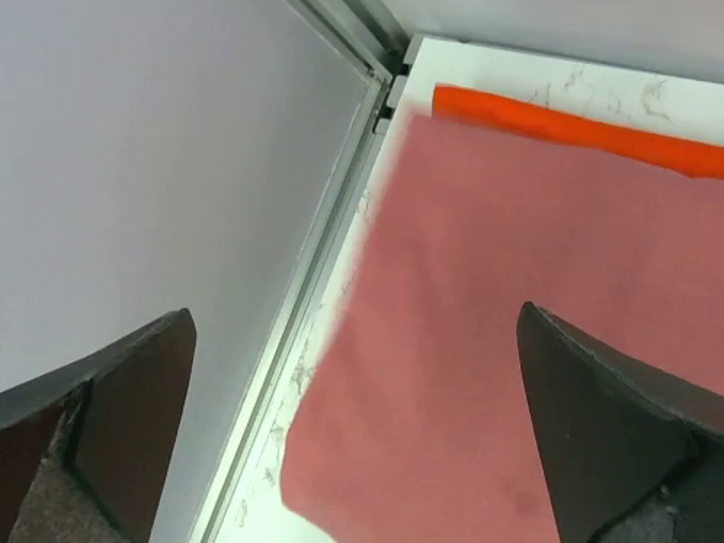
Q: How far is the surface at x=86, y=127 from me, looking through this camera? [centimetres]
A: Maybe 24.0 centimetres.
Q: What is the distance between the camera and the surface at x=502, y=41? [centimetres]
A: About 31.9 centimetres from the camera.
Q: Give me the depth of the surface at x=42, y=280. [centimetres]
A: About 25.1 centimetres from the camera.
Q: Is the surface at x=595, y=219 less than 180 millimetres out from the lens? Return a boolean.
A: False
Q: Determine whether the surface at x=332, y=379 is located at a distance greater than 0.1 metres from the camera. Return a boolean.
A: True
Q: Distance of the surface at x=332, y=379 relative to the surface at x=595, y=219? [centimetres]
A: It's about 14.2 centimetres.
